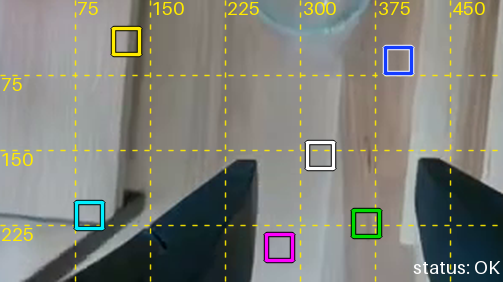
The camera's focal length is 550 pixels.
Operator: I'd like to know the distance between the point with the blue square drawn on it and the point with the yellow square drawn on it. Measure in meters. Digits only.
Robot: 0.154
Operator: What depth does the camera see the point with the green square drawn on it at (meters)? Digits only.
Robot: 0.328
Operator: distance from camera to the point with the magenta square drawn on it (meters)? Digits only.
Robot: 0.335
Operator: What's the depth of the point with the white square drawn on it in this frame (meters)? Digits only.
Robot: 0.328
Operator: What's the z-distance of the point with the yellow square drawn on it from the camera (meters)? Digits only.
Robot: 0.289
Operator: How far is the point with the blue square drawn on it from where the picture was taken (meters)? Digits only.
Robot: 0.317
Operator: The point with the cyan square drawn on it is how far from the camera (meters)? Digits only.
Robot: 0.299
